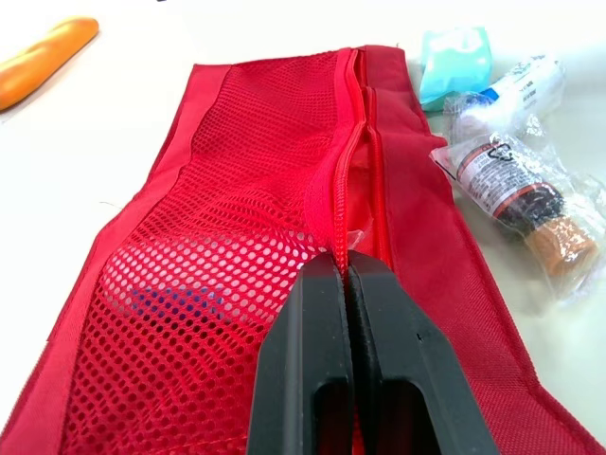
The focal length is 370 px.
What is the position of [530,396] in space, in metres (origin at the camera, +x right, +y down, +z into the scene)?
(0.066, 0.049, 0.107)

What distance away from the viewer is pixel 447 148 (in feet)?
0.592

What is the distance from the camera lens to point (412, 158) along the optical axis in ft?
0.575

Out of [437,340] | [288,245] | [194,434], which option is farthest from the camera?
[288,245]

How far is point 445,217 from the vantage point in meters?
0.158

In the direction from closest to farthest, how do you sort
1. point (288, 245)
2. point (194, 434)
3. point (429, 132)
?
point (194, 434), point (288, 245), point (429, 132)

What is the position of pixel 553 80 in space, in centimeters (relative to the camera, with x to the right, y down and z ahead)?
(13.4, -7.9, 19.7)

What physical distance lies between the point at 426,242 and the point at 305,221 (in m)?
0.056

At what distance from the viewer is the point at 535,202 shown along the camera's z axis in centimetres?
15.0

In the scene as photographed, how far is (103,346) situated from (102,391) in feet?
0.048

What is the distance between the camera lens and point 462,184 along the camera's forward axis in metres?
0.171

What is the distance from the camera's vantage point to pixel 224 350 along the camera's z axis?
105 millimetres

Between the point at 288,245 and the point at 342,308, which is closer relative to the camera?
the point at 342,308

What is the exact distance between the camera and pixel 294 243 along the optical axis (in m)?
0.119

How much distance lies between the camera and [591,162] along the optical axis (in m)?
0.185

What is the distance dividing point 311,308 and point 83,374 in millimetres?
92

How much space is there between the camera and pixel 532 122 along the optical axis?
200 mm

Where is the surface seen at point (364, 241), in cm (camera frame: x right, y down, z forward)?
(2.2, 0.5, 13.7)

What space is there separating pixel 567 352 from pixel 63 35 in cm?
58.7

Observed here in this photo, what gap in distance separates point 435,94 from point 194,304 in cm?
19.0

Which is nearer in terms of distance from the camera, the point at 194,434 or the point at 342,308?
the point at 342,308

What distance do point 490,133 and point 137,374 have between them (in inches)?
7.13
